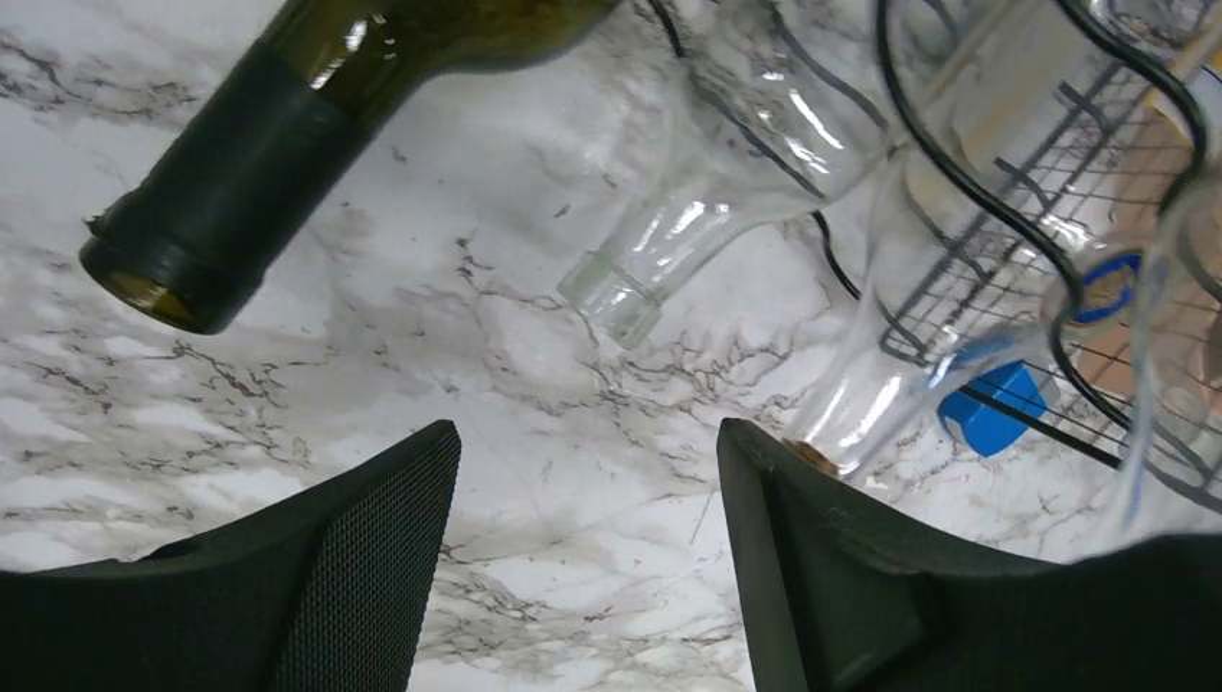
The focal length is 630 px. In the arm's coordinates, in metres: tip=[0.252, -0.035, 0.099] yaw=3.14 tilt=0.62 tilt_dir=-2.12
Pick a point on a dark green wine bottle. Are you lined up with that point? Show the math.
Dark green wine bottle: at (245, 188)
Spot straight below the gripper: (511, 327)
Error right in the picture ≈ -0.065 m
Error up in the picture ≈ 0.058 m
Picture right, in the arm's axes = (cos(yaw), sin(yaw)) = (cos(3.14), sin(3.14)) = (-1.000, 0.002)
Picture up, in the arm's axes = (-sin(yaw), cos(yaw)) = (-0.002, -1.000)
Move = error right · picture right + error up · picture up = -0.065 · (-1.000, 0.002) + 0.058 · (-0.002, -1.000) = (0.065, -0.058) m
Target = tip + move = (0.252, -0.035) + (0.065, -0.058) = (0.317, -0.093) m
Length of the move = √(0.065² + (-0.058)²) = 0.087 m
Lined up (within 0.02 m)? 0.087 ≥ 0.02, so no
